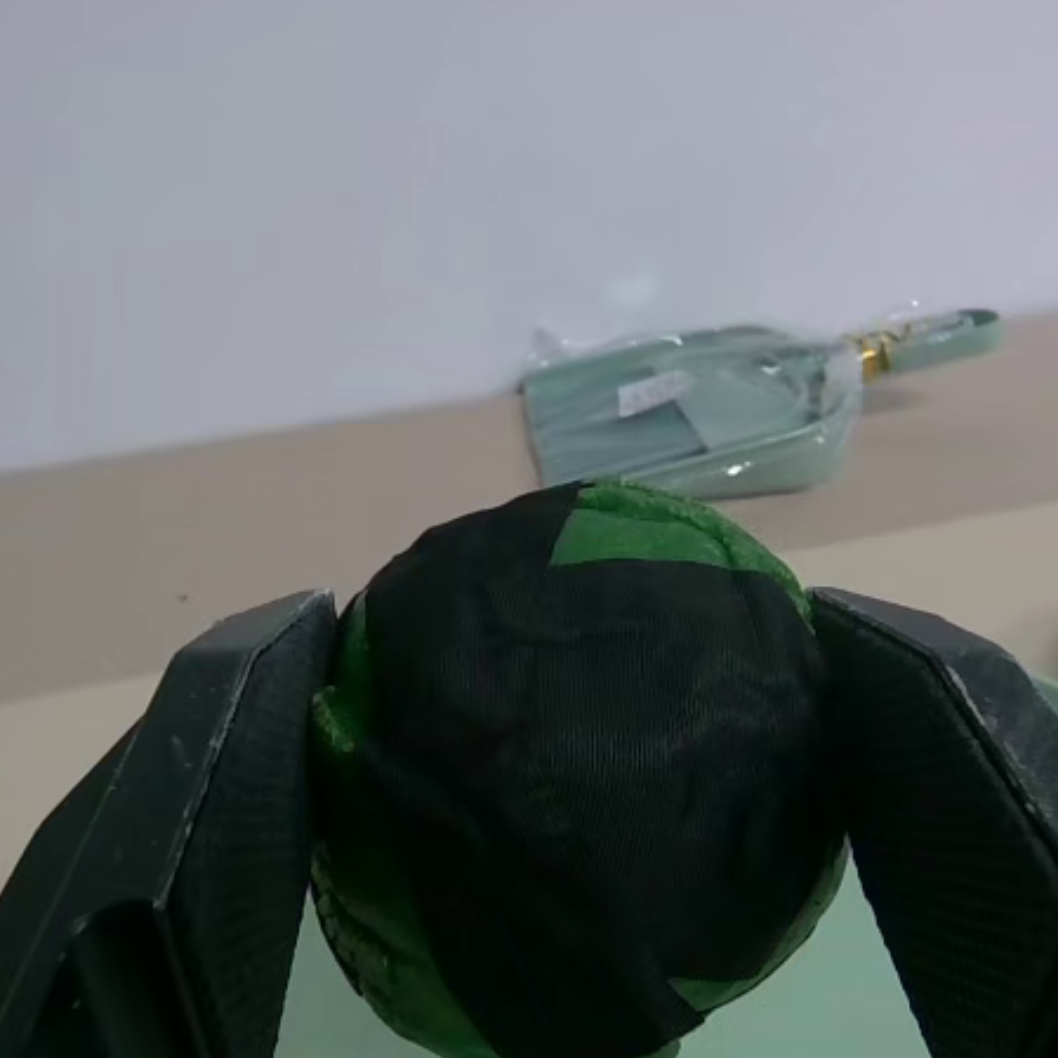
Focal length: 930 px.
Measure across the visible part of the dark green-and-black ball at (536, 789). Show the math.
Actual size ≈ 4.9 cm
Endpoints: (313, 815), (833, 755)
Apparent size = √((833 − 313)² + (815 − 755)²) = 523 px
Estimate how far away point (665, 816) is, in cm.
7.5
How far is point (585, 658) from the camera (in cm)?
8.1
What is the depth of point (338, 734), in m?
0.086
